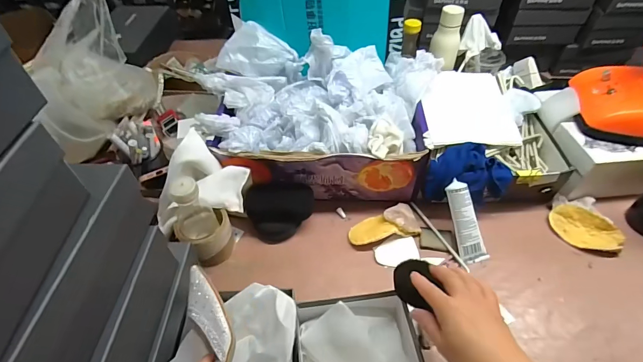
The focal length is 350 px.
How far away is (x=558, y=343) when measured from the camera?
527 mm

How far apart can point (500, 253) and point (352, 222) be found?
270 millimetres

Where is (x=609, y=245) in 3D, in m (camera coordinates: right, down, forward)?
(0.513, 0.114, 0.617)

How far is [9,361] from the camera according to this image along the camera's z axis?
10.31 inches

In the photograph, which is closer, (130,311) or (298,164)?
(130,311)

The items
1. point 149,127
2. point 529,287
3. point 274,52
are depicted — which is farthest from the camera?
point 274,52

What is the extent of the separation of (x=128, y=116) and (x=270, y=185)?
357 mm

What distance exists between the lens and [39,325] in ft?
0.944

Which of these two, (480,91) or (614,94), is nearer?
(614,94)

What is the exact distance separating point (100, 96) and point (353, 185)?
53.5 centimetres

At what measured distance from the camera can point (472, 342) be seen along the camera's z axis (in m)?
0.337

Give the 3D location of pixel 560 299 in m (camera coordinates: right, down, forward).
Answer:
(0.394, 0.195, 0.571)

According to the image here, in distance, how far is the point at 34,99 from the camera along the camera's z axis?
11.72 inches

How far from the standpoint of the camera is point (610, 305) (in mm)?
558

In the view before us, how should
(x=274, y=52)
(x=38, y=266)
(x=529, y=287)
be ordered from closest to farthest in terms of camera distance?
(x=38, y=266), (x=529, y=287), (x=274, y=52)

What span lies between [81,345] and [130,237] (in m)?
0.120

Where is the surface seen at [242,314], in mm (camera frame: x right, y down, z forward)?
(-108, 183, 474)

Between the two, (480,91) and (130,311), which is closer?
(130,311)

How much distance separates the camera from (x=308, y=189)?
0.657m

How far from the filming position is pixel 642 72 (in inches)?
25.30

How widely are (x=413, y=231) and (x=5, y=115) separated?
57.6 cm

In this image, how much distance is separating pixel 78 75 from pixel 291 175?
1.493 feet

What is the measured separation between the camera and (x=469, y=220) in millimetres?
608
